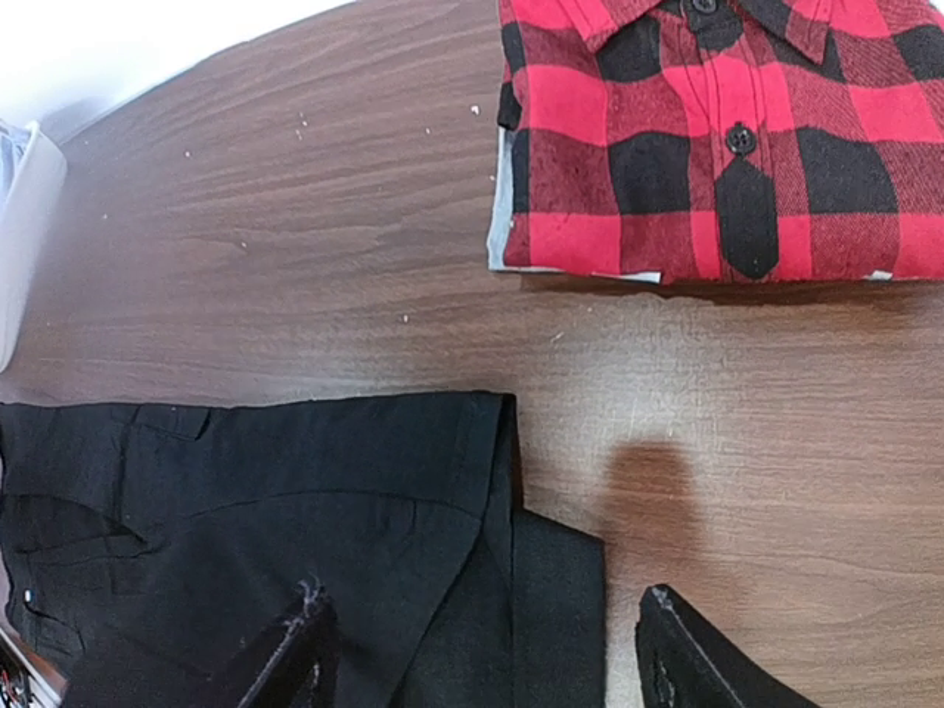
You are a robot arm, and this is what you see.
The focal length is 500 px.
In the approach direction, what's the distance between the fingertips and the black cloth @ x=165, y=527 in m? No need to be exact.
0.14 m
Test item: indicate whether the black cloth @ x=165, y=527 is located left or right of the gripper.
Left
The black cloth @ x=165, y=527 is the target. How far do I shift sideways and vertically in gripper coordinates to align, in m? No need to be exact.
Left: 0.21 m and down: 0.13 m
